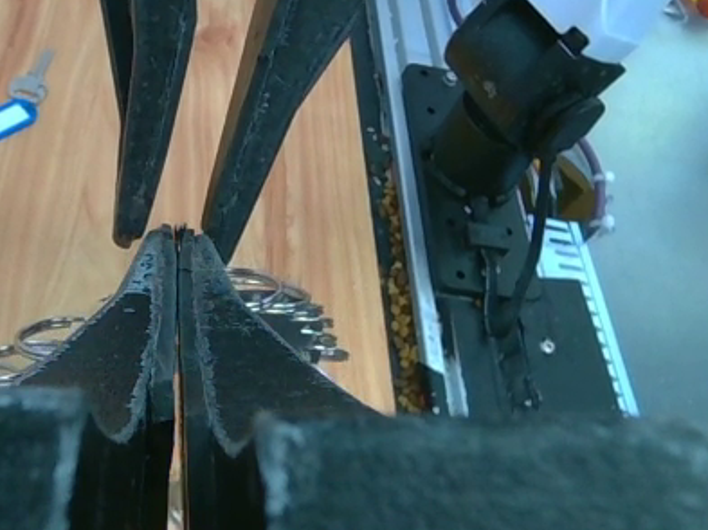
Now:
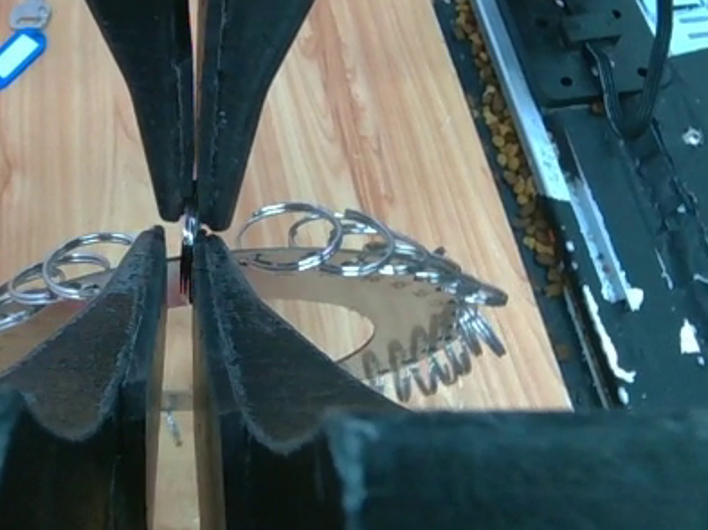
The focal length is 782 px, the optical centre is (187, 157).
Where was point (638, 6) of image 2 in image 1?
[526, 230]
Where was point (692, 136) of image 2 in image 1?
[547, 345]
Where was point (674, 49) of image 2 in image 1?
[544, 271]
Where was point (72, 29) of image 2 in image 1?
[62, 112]
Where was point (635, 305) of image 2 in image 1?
hidden
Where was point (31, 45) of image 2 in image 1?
[22, 115]
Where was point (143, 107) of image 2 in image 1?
moved
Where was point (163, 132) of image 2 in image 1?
moved
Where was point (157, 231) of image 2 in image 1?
on the gripper
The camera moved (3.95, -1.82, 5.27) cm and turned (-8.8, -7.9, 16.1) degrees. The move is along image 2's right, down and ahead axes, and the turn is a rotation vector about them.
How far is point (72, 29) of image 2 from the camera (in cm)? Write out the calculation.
Match in image 1: (62, 112)
Lens distortion: small
With the camera's turn undone = (62, 112) rotated by (8.8, 7.9, -16.1) degrees = (144, 14)
Disparity in x = 144 - 72 = 72 px
Pixels from centre = 144 - 187 = -43 px
Depth = (focal length × move right - pixels from centre × move ahead) / disparity = (782 × 3.95 - (-43) × 5.27) / 72 = (3088.9 - (-226.61)) / 72 = 3315.51 / 72 = 46.0 cm
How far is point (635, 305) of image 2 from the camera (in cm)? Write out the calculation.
Match in image 1: hidden, so can't triangulate
Estimated depth ≈ 35.4 cm
